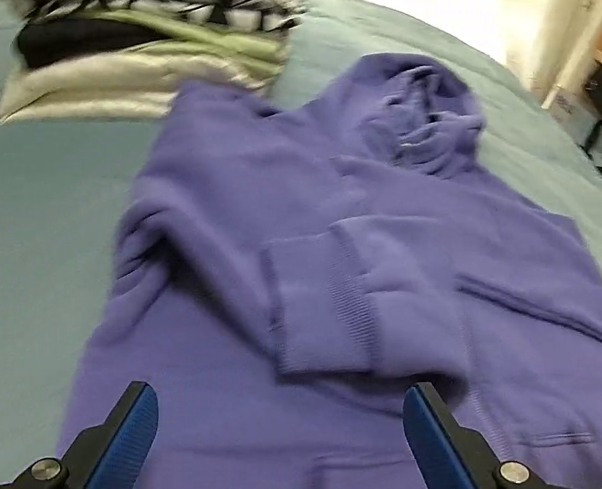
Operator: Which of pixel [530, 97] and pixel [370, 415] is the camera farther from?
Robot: pixel [530, 97]
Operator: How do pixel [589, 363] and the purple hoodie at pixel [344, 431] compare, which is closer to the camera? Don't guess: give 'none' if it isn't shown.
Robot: the purple hoodie at pixel [344, 431]
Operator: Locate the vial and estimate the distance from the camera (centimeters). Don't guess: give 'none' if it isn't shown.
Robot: none
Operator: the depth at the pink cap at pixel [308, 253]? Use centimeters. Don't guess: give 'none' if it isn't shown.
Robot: none
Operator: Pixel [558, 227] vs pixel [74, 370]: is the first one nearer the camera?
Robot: no
